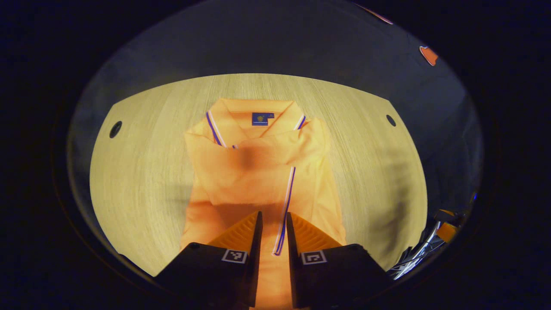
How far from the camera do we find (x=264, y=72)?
29.8 centimetres

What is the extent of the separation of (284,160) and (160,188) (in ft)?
0.717

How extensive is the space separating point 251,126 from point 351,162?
0.204 metres

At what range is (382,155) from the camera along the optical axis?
0.876ft

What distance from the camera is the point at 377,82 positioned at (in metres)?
0.312

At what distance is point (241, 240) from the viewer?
3.62 inches

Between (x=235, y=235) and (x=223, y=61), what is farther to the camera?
(x=223, y=61)

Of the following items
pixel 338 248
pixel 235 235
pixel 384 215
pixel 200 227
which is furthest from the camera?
pixel 384 215

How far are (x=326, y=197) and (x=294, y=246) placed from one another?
13.3cm

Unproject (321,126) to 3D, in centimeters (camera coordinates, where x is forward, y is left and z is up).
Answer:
(23.9, -8.4, 6.7)

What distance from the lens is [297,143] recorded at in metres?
0.223

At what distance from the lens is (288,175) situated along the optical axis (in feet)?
0.663

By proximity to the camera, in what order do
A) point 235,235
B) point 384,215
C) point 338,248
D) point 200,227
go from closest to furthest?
point 338,248 < point 235,235 < point 200,227 < point 384,215

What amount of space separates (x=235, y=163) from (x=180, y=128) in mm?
146

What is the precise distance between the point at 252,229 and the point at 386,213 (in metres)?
0.291

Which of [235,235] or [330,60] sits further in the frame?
[330,60]

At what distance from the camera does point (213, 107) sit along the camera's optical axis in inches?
8.97

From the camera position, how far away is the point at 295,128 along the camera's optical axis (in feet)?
0.774

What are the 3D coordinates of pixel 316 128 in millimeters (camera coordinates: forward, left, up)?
(233, -72, 61)

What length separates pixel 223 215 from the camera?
168 mm

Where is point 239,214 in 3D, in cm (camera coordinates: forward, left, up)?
(17.1, 5.0, -8.8)

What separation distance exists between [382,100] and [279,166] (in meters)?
0.548

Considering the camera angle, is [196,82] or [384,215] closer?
[384,215]
